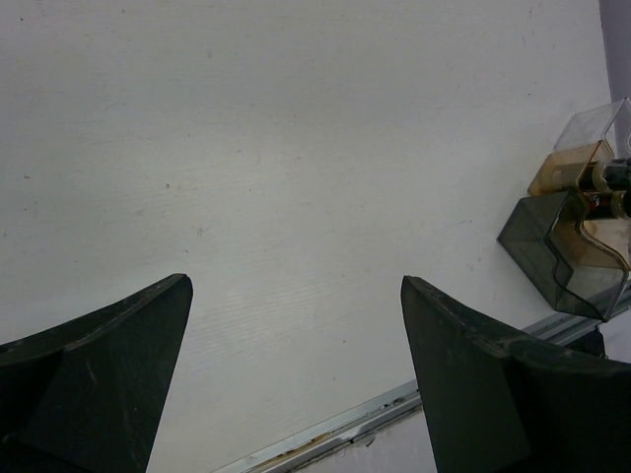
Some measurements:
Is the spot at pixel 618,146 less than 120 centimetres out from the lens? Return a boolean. true
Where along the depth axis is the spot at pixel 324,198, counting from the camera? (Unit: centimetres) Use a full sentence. The distance between the lens and the spot at pixel 324,198 is 37.5 centimetres.
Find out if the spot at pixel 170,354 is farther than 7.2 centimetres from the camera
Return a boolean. true
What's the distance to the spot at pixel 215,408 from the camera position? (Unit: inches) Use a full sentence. The camera is separated from the spot at pixel 215,408 by 12.9 inches.
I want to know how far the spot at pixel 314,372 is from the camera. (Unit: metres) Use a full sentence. In camera coordinates, the spot at pixel 314,372 has a depth of 0.369 metres.
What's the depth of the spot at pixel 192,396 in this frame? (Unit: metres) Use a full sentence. The spot at pixel 192,396 is at a depth of 0.321 metres.
